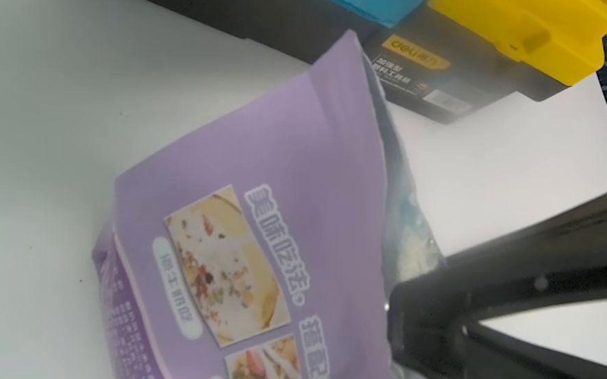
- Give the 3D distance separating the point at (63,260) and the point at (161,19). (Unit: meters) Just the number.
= 0.15
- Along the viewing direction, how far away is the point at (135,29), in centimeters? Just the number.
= 32
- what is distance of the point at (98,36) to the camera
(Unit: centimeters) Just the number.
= 31
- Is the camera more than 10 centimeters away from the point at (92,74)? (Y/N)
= Y
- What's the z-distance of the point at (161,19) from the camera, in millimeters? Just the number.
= 330
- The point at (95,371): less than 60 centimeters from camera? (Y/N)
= Y
